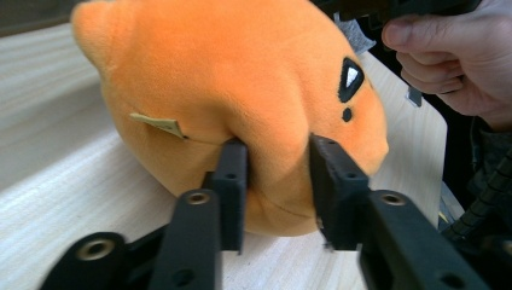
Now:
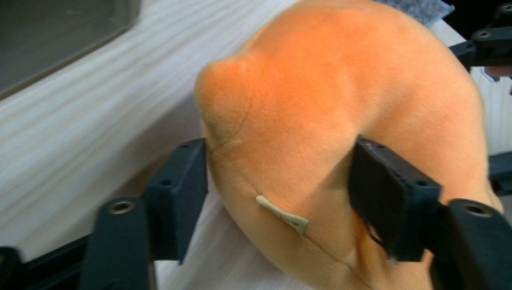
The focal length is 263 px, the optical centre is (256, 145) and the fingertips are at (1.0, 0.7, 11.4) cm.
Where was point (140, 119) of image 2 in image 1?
[68, 86]
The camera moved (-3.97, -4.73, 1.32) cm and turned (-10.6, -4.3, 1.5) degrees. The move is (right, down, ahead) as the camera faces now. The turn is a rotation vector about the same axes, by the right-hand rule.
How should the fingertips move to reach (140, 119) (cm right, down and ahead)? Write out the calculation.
In image 1: (68, 86)
Lens distortion: small
With the camera's turn undone = (68, 86) rotated by (10.6, 4.3, -1.5) degrees = (85, 41)
Disparity in y = 41 - 119 = -78 px
Pixels from centre = 41 - 145 = -104 px
Depth = (focal length * move down - pixels from centre * move ahead) / disparity = (263 * (-4.73) - (-104) * 1.32) / (-78) = (-1243.99 - (-137.28)) / (-78) = -1106.71 / (-78) = 14.2 cm
Right of the camera = (x - centre x) * depth / focal length = (140 - 256) * 14.2 / 263 = -6.3 cm
Down from the camera = (y - centre y) * depth / focal length = (119 - 145) * 14.2 / 263 = -1.4 cm
From the fingertips = (right, down, depth) - fingertips = (-6.3, -1.4, 14.2) - (1.0, 0.7, 11.4) = (-7.3, -2.1, 2.8) cm
Between the fingers? no
